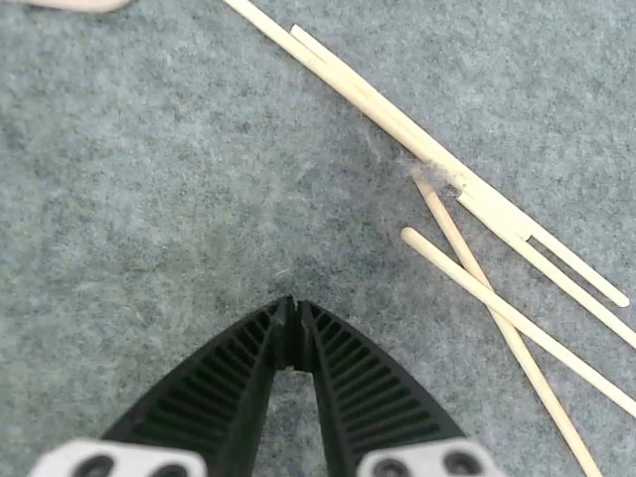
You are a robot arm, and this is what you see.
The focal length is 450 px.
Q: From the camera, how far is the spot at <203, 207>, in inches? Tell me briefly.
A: The depth of the spot at <203, 207> is 6 in.
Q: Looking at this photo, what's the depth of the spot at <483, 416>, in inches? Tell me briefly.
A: The spot at <483, 416> is at a depth of 7 in.
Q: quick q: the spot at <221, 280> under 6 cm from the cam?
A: No
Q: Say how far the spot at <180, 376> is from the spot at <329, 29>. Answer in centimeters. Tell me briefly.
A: The spot at <180, 376> and the spot at <329, 29> are 15 cm apart.
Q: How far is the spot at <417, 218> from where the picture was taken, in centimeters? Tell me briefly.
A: Seen from the camera, the spot at <417, 218> lies at a depth of 18 cm.
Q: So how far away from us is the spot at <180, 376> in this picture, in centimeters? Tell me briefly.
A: The camera is separated from the spot at <180, 376> by 9 cm.
